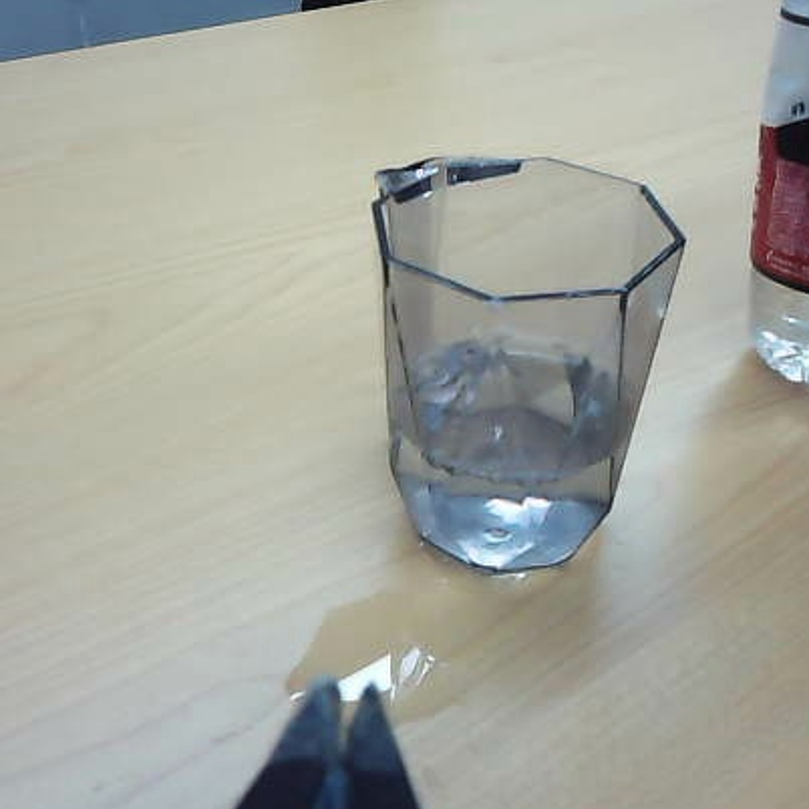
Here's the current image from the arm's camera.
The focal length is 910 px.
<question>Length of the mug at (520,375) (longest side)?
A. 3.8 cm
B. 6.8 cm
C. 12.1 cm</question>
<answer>C</answer>
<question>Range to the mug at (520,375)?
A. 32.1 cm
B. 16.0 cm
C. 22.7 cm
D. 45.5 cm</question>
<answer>C</answer>
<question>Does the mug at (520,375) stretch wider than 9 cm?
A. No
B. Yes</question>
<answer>A</answer>
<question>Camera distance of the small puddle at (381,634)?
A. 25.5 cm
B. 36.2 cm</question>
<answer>A</answer>
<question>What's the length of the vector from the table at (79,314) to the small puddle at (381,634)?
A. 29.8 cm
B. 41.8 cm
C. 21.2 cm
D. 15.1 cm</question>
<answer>C</answer>
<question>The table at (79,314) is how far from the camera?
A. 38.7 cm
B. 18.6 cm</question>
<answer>A</answer>
